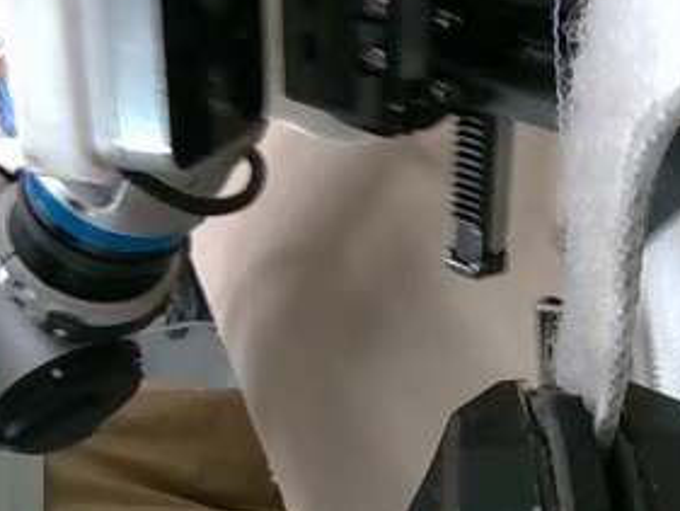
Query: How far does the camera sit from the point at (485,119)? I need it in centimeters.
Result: approx. 20.2 cm
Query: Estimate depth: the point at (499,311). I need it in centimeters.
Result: approx. 24.6 cm
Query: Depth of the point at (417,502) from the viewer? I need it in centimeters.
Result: approx. 7.3 cm
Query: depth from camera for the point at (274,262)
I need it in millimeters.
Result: approx. 388 mm
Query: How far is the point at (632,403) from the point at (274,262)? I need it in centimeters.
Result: approx. 31.6 cm
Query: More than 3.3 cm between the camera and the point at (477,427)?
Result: yes
